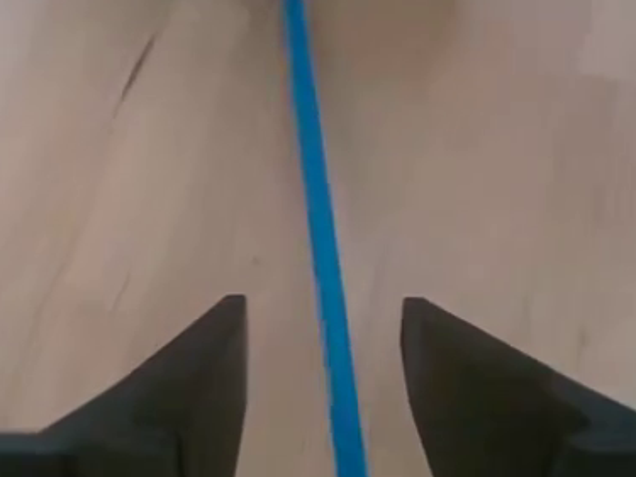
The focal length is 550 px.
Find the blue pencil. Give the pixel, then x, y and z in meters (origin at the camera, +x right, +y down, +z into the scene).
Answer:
(321,230), at (0.001, -0.003, 0.176)

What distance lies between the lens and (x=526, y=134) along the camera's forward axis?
0.605 feet

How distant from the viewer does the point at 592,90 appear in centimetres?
18.8

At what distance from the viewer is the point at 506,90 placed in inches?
7.38

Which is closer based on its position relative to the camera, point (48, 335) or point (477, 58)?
point (48, 335)

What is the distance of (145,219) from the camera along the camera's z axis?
6.88 inches

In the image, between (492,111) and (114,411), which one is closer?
(114,411)

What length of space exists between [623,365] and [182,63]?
168 mm

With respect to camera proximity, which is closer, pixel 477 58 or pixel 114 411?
pixel 114 411

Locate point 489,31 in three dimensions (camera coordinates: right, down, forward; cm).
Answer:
(5.7, -6.9, 19.2)

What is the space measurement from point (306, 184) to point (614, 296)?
99 millimetres

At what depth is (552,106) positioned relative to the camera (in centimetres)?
18.7

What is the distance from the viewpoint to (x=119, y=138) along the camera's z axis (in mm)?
180

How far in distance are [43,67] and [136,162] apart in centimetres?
5.0

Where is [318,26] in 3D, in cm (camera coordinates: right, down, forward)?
(-0.1, -7.3, 19.1)

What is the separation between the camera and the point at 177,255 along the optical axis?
0.173 metres

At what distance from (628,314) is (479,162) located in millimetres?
63

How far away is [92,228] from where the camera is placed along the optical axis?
0.174 meters
